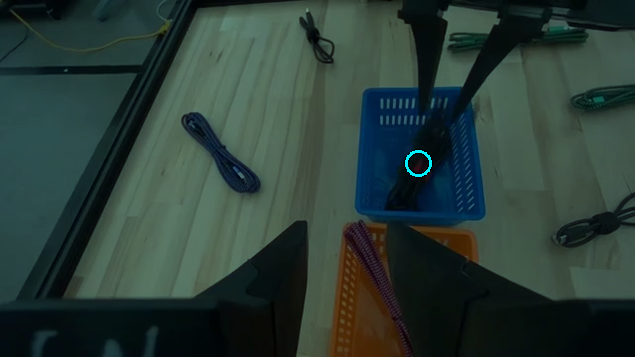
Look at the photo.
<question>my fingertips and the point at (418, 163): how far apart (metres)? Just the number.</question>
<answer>0.252</answer>
